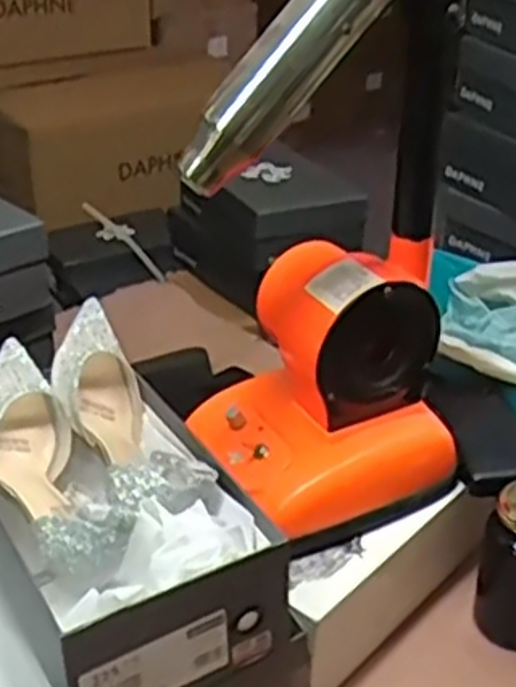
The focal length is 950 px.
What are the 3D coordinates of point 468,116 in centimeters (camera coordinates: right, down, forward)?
(27.2, -29.3, 121.9)

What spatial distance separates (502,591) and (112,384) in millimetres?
400

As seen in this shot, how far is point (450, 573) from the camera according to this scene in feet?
2.80

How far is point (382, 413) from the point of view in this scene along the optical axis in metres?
0.82

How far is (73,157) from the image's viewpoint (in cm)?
243.6

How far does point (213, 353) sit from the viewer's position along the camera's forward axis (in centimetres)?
126.6

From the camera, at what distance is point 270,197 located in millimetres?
1437

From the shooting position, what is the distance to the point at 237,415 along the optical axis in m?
0.83

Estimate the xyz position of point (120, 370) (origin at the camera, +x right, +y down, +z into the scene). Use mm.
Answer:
(-118, 23, 821)

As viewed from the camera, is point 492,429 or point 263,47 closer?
point 263,47

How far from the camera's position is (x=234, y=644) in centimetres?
63.4

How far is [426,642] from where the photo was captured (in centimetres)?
82.7

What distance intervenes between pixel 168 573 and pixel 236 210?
807 mm

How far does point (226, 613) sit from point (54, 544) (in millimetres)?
123

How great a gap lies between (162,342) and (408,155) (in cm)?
63.9

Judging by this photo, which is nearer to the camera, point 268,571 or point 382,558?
point 268,571

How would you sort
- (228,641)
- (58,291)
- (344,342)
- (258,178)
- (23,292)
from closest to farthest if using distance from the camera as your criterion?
(228,641)
(344,342)
(23,292)
(258,178)
(58,291)

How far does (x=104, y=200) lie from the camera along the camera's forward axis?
7.047 feet

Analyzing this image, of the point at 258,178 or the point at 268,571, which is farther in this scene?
the point at 258,178

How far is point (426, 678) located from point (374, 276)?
34.5cm

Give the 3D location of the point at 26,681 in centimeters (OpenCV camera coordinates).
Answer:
(-16.7, 24.4, 69.6)

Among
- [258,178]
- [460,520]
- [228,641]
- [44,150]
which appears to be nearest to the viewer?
[228,641]

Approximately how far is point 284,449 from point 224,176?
257 millimetres
